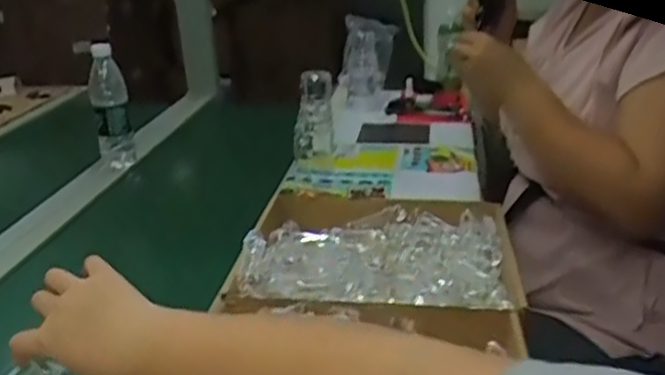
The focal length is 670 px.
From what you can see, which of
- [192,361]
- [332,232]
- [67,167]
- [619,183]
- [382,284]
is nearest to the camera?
[192,361]

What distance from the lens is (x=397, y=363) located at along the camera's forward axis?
13.49 inches

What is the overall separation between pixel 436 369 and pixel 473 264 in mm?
503

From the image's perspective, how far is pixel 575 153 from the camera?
2.724ft

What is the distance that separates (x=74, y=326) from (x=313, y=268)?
13.31 inches

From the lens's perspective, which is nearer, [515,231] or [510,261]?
[510,261]

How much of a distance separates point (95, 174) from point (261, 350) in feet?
3.184

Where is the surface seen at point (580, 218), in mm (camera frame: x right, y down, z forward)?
(328, 41, 888)

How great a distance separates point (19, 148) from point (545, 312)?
1441mm

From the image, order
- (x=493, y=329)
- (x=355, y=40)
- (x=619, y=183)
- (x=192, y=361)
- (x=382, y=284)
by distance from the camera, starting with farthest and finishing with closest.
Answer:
(x=355, y=40), (x=619, y=183), (x=382, y=284), (x=493, y=329), (x=192, y=361)

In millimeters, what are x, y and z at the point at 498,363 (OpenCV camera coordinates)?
(81, 86, 327)

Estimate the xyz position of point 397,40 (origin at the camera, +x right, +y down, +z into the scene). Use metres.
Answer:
(0.171, -0.389, 1.781)

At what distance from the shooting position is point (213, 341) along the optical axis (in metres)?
0.418

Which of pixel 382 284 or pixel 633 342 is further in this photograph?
pixel 633 342

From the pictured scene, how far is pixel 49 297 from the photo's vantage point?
0.540 metres

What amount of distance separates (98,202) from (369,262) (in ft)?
2.282

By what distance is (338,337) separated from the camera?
1.209 feet

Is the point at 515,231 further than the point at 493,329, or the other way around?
the point at 515,231

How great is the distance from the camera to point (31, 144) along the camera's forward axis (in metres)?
1.799

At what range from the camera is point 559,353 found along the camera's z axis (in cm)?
91.8

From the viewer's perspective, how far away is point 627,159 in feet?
2.574

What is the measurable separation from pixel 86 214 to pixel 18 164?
2.110 ft

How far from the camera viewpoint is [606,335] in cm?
87.4
